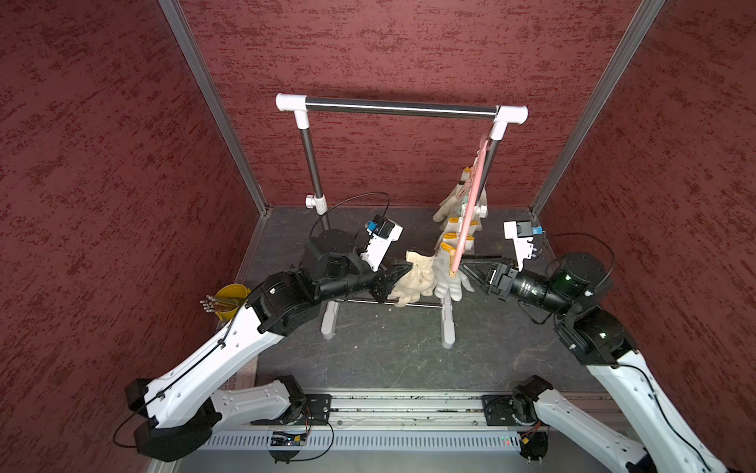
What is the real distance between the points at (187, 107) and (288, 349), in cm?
75.0
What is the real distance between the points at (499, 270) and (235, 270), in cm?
94.8
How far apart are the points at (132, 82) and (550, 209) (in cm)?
136.7
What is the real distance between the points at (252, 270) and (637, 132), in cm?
126.4
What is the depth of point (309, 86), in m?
0.868
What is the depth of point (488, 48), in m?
0.788
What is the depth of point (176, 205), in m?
0.757
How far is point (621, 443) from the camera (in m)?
0.497
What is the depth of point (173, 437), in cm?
38.0
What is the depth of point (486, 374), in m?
0.818
